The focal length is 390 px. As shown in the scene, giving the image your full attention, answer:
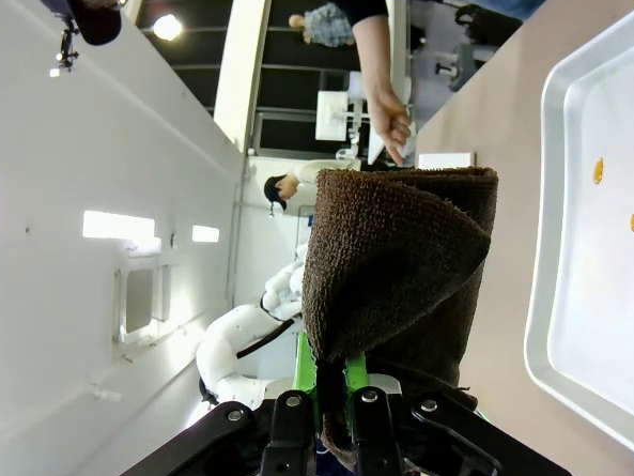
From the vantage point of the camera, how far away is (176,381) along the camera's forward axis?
386.1 cm

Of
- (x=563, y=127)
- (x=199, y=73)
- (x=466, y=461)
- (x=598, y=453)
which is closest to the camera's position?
(x=466, y=461)

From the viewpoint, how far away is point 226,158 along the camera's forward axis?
204.22 inches

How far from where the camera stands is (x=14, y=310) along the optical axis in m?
1.559

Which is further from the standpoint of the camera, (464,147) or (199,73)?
(199,73)

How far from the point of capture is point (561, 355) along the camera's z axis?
35.5 cm

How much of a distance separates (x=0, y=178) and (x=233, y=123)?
4129mm

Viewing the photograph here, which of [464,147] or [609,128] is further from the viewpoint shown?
[464,147]

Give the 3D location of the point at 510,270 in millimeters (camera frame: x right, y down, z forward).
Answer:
(279, 46, 517)

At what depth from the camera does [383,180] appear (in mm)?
118

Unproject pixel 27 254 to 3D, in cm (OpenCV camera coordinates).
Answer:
(-153.4, 8.4, 167.2)

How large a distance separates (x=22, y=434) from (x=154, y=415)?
1.857 m

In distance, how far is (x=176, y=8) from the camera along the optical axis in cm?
501.7

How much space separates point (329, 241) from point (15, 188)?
208.9cm

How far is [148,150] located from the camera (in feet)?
9.952

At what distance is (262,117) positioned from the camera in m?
5.617

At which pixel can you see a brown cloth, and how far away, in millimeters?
[402, 263], 122 millimeters

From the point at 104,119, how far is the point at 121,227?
2.721ft
